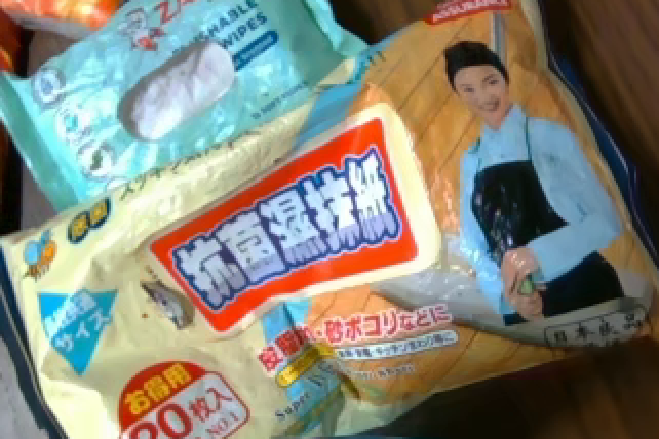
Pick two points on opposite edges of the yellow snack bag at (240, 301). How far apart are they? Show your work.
Actual size ~ 19.5 cm
Edges: (26, 389), (616, 149)
Size in pixels = sqrt((616 - 26)**2 + (389 - 149)**2) = 637 px
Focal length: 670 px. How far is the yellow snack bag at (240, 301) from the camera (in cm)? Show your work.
Depth = focal length * actual size / size in pixels = 670 * 19.5 / 637 = 20.5 cm
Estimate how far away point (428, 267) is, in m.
0.184
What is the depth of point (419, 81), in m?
0.185
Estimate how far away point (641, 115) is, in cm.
23.3
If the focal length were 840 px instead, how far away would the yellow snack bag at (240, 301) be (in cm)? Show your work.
Depth = focal length * actual size / size in pixels = 840 * 19.5 / 637 = 25.7 cm
